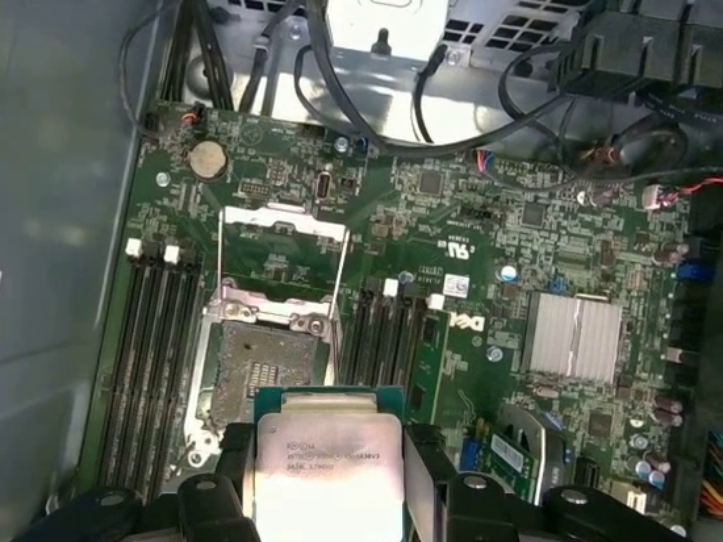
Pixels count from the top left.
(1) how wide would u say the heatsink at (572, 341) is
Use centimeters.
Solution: Best guess: 4.6cm.
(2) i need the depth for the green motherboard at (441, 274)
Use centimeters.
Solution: Around 28.3cm.
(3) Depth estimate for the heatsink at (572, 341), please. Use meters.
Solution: Around 0.269m.
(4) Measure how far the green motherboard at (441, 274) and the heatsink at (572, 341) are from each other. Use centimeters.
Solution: Roughly 7.5cm in a straight line.
